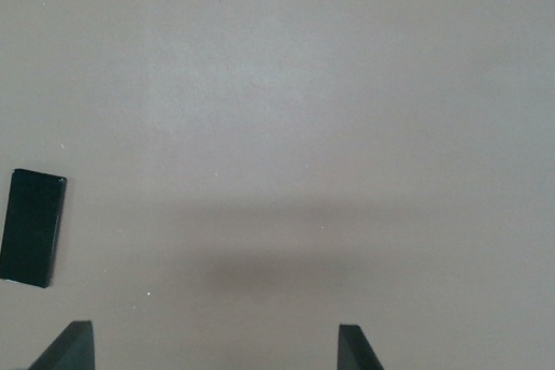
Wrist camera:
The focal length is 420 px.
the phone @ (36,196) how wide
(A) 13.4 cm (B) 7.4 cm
B

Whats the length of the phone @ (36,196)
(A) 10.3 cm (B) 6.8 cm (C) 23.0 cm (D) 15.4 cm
D

